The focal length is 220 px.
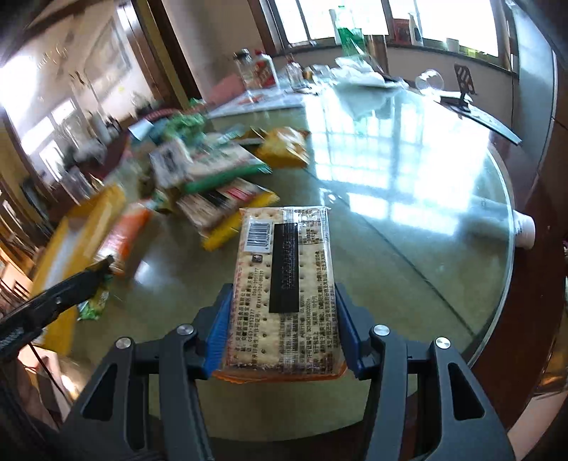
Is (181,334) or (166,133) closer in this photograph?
(181,334)

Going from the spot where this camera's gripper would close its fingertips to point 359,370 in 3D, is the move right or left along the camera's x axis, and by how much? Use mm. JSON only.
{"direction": "right", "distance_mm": 24}

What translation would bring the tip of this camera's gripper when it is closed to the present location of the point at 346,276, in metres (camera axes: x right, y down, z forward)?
(0.051, -0.002, 0.042)

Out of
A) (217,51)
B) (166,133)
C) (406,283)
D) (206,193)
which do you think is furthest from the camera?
(217,51)

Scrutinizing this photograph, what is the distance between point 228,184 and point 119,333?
0.217 m

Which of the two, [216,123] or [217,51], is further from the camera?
[217,51]

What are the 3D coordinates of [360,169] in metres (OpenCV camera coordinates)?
(0.098, -0.080, 0.250)

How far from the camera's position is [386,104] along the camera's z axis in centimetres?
35.6

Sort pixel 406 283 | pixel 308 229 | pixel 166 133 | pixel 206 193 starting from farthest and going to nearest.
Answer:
pixel 166 133
pixel 206 193
pixel 406 283
pixel 308 229

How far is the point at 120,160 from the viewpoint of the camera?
3.645 feet

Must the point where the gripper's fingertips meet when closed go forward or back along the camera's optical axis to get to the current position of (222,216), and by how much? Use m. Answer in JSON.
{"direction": "forward", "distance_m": 0.062}

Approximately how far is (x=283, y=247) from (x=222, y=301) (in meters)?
0.046

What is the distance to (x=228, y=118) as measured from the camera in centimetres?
47.9

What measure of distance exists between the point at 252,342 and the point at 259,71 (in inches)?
35.13

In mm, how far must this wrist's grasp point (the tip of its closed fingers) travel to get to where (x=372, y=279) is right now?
80

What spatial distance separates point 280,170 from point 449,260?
233mm

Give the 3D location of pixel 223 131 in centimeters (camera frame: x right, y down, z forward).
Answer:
(-12.3, -21.8, 41.7)

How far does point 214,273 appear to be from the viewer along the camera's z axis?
0.210 metres

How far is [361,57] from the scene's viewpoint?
48.3cm

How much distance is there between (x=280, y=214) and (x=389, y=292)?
0.339ft

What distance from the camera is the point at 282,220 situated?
0.134 metres

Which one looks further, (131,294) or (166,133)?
(166,133)

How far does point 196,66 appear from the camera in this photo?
1.410m

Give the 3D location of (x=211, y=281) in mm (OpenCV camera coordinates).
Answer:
(-69, 46, 205)

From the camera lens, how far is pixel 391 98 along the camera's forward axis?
1.229 ft

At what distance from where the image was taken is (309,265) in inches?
4.39

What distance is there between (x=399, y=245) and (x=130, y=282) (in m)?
0.314
